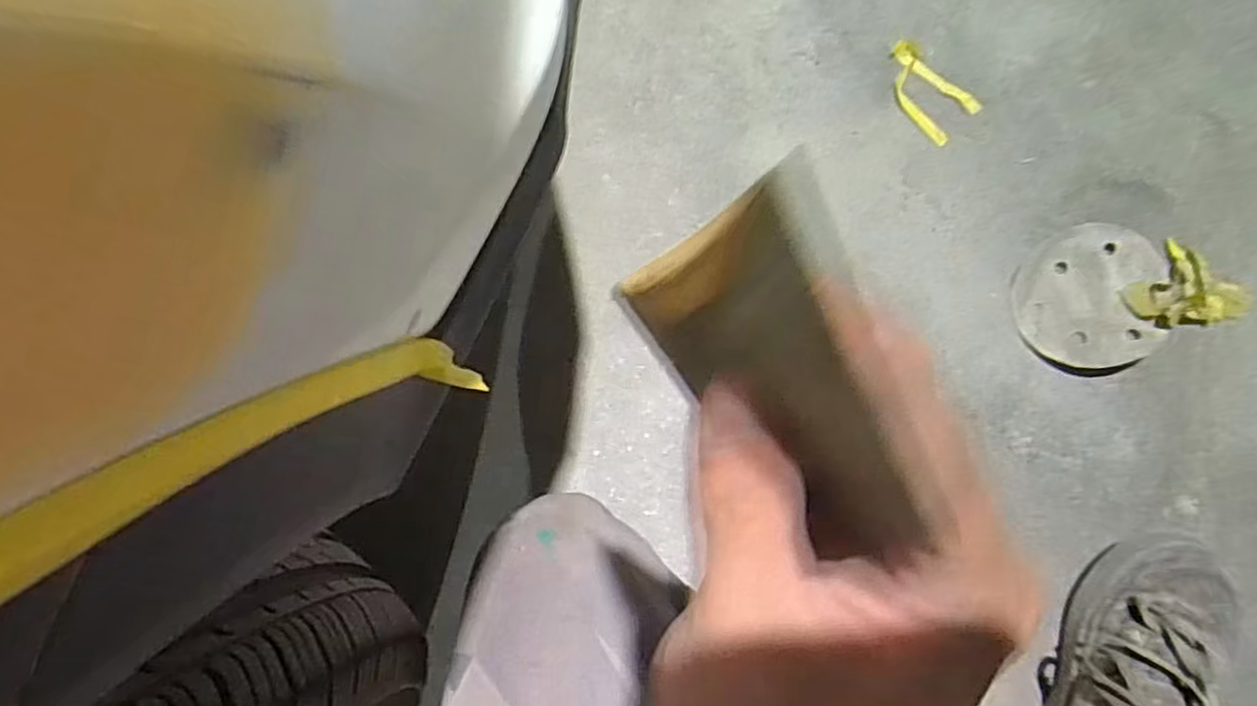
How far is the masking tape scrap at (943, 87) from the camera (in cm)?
60.4
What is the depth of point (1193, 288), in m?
0.547
